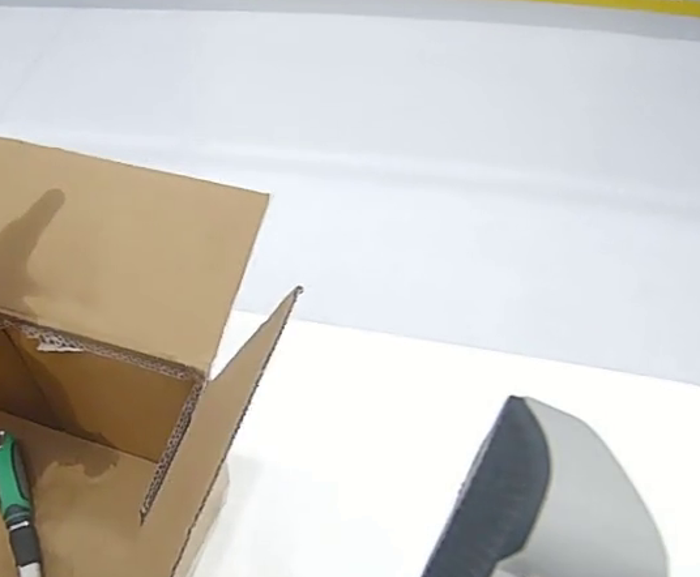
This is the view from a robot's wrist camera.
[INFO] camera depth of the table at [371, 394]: 54.2 centimetres
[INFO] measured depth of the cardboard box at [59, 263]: 37.4 centimetres
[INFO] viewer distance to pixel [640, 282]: 148.7 centimetres
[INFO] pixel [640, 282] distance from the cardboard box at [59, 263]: 136.2 centimetres
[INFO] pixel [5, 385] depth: 45.5 centimetres
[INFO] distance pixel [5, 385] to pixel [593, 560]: 48.4 centimetres
